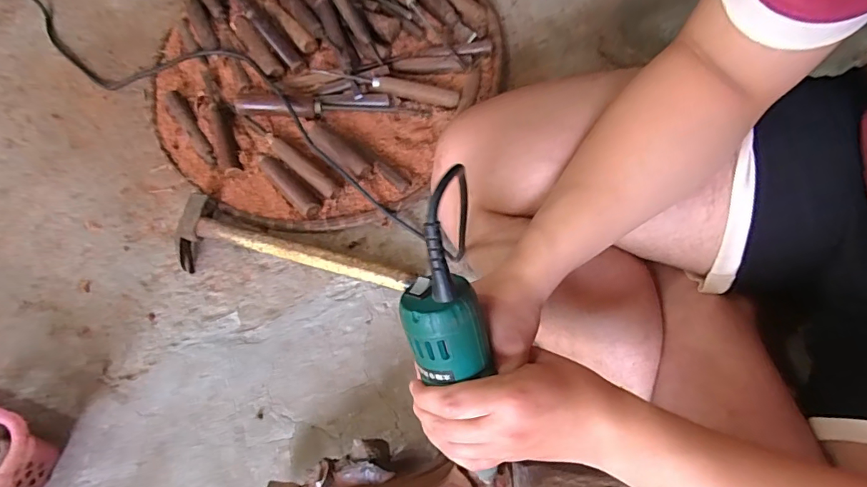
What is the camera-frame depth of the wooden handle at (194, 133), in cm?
64.4
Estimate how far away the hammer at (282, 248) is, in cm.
57.9
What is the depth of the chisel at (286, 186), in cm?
61.2
